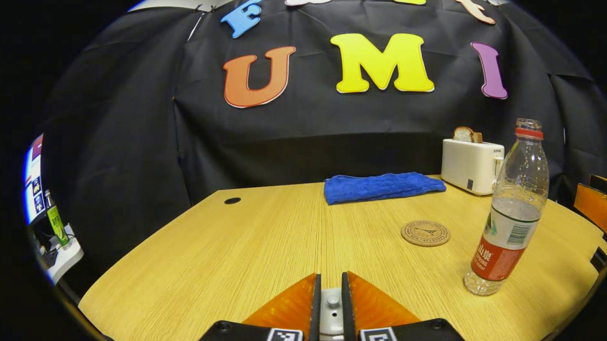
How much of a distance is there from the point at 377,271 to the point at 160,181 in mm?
839

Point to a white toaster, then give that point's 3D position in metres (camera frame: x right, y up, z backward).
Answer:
(471,166), at (0.415, 0.029, -0.380)

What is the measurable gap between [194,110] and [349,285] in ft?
2.89

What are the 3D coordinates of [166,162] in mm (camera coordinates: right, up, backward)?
(-582, 58, -710)

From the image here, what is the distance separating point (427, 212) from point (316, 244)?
243 millimetres

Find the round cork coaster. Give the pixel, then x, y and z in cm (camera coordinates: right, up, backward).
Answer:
(425, 232), at (19.7, -11.2, -26.9)

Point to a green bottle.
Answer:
(55, 223)

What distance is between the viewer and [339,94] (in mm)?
620

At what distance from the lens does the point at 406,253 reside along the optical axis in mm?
233

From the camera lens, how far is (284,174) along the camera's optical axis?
70.8 cm

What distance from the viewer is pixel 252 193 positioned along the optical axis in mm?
652

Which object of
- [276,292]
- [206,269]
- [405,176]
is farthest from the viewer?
[405,176]

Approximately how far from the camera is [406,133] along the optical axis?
0.58 meters

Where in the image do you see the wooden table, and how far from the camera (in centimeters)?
[215,260], 27.1 centimeters

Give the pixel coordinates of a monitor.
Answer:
(32, 178)

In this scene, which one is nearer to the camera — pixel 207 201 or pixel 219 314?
pixel 219 314

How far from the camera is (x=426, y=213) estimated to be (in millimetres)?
340

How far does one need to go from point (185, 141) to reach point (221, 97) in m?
0.26

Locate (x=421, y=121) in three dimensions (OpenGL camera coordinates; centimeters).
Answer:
(37.2, 19.6, -56.0)

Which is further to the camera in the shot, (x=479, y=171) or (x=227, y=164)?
(x=227, y=164)

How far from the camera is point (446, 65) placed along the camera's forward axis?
487 millimetres

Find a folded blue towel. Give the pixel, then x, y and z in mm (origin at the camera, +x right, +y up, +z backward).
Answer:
[382, 188], at (198, -48, -480)

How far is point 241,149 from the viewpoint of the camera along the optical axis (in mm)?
716
